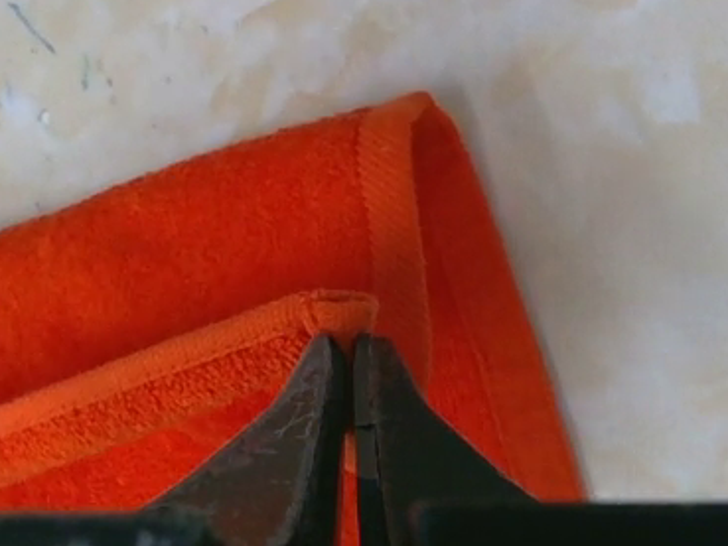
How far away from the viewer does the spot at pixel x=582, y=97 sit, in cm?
about 19.6 cm
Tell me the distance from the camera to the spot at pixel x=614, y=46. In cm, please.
about 19.3 cm
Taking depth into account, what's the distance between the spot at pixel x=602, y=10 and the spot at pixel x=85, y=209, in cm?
about 14.7 cm
